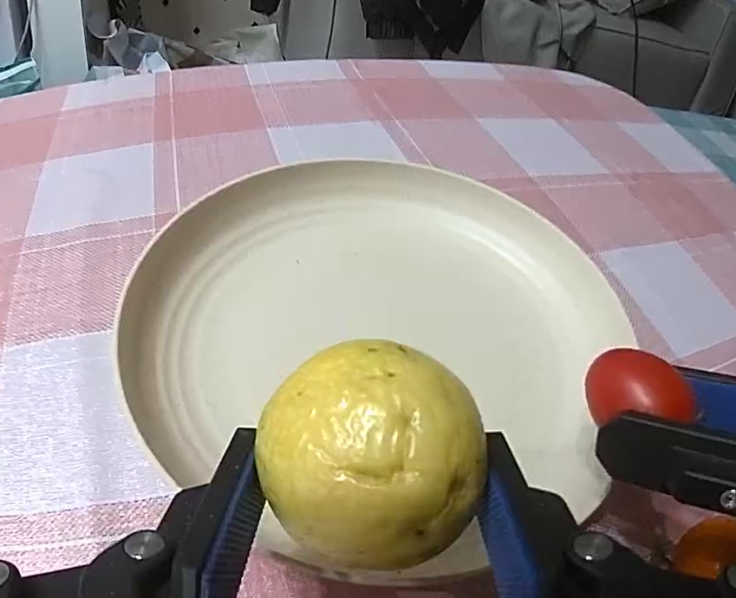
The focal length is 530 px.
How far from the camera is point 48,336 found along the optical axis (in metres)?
0.19

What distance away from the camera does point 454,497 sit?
8.7 centimetres

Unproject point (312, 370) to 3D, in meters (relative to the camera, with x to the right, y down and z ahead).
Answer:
(-0.010, 0.013, 0.100)

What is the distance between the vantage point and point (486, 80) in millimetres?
432

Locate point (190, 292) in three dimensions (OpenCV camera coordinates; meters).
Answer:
(-0.071, -0.003, 0.205)

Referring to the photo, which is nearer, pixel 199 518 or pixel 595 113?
pixel 199 518

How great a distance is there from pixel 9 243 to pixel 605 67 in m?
1.45

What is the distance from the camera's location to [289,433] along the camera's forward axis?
0.297 feet

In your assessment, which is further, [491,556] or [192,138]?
[192,138]

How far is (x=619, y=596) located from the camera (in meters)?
0.06

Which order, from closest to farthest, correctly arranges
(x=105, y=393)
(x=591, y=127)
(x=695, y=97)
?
(x=105, y=393) < (x=591, y=127) < (x=695, y=97)

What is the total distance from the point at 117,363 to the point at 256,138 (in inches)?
7.83

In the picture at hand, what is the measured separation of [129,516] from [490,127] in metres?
0.33

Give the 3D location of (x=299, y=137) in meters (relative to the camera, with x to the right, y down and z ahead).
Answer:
(-0.042, -0.100, 0.319)

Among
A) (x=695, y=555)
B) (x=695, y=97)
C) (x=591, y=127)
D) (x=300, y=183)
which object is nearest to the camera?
(x=695, y=555)

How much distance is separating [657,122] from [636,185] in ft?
0.54

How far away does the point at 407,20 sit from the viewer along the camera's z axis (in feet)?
3.04

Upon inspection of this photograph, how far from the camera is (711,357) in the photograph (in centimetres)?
23.0

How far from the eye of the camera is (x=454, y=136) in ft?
1.13

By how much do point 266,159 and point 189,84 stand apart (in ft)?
0.41

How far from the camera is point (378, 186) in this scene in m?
0.26

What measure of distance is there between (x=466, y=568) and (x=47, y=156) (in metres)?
0.32

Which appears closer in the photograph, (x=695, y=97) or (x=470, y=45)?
(x=470, y=45)
